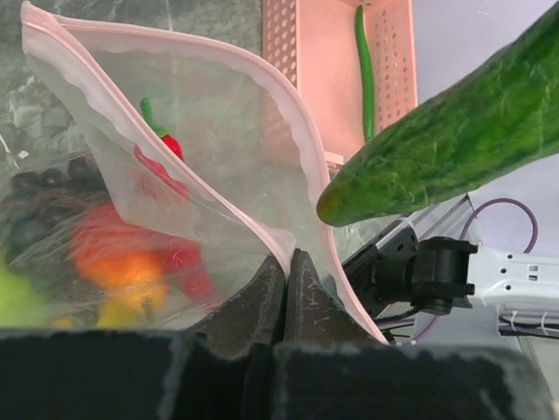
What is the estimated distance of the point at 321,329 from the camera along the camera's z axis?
81 millimetres

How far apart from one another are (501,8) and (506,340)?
0.58m

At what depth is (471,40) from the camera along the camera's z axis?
2.141 ft

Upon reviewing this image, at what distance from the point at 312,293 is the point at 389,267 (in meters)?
0.49

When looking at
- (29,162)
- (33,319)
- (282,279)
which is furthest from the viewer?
(29,162)

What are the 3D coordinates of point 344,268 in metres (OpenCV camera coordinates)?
(0.088, 0.077, 0.577)

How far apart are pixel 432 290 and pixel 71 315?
14.17 inches

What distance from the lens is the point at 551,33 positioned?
0.271ft

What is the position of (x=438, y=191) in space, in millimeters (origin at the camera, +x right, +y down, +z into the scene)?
(45, -5, 120)

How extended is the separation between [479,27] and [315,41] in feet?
0.85

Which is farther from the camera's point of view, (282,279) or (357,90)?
(357,90)

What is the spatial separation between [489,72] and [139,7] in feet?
1.45

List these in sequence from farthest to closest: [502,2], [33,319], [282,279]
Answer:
1. [502,2]
2. [33,319]
3. [282,279]

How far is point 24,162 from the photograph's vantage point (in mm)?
377

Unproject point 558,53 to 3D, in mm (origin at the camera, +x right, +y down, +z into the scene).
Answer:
(55, -31, 82)

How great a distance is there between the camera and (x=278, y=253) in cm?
13.4

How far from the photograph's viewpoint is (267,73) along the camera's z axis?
163 millimetres

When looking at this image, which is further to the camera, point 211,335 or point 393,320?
point 393,320

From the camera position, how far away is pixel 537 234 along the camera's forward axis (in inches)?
28.19

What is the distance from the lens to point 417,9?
0.69 m

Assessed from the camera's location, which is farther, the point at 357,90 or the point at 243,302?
the point at 357,90

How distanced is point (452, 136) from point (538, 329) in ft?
2.61

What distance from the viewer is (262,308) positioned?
0.303 ft
